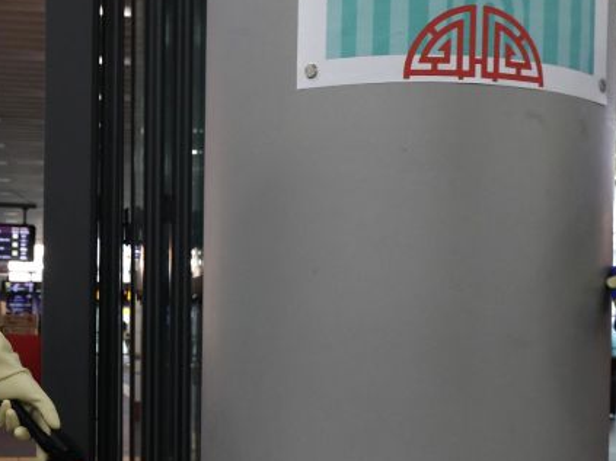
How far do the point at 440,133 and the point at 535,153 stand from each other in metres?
0.21

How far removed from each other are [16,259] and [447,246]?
17.3 metres

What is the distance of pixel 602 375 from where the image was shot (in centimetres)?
262

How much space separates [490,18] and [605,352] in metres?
0.77

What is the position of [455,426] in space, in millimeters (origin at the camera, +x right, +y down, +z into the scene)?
(295, 396, 2391)

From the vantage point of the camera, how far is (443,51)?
7.93ft

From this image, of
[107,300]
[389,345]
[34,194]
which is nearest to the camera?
[389,345]

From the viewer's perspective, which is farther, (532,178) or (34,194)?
(34,194)

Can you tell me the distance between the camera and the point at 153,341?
4264 mm

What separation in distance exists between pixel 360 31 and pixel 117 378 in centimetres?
215

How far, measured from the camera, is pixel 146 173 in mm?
4299

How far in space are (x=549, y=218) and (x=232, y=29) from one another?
798 mm

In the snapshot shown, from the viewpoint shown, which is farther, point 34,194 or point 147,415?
point 34,194

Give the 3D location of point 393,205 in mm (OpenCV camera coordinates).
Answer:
(171, -47, 2418)

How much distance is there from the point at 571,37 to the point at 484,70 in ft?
0.77

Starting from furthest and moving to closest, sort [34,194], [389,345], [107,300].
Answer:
[34,194], [107,300], [389,345]

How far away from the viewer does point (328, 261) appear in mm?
2445

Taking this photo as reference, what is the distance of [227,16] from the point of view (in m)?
2.68

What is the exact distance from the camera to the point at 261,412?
253 centimetres

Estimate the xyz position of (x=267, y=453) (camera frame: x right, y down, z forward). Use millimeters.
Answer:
(-87, 473, 2509)

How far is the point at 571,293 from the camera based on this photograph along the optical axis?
8.27 ft

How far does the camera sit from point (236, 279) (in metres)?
2.63

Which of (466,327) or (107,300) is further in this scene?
(107,300)
